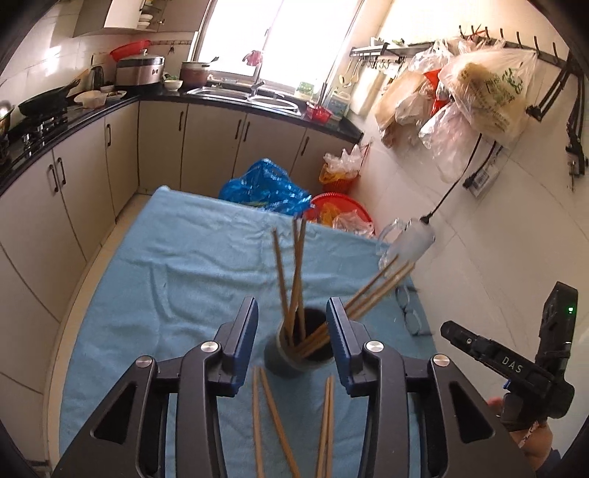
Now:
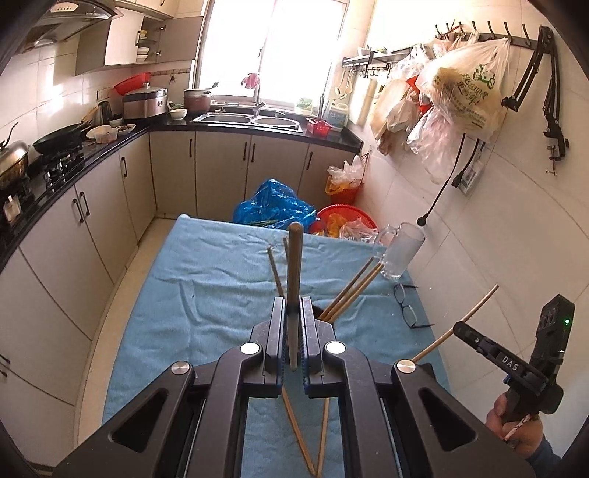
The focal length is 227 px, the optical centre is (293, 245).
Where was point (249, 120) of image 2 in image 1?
[246, 98]
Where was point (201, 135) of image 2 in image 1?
[194, 108]
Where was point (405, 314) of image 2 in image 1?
[408, 320]
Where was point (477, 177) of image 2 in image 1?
[490, 181]
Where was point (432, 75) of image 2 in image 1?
[459, 69]
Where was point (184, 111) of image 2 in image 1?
[179, 82]
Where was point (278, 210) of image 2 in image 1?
[269, 192]
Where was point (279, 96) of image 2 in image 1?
[279, 79]
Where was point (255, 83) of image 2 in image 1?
[258, 61]
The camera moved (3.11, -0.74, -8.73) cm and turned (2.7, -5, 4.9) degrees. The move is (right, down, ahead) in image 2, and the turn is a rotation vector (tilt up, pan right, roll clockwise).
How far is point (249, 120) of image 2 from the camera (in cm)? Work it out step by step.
In image 1: (246, 98)
Lens distortion: too large to triangulate
Depth ≈ 141.6 cm
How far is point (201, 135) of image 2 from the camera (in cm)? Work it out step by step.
In image 1: (194, 108)
Lens distortion: too large to triangulate
Depth ≈ 123.0 cm
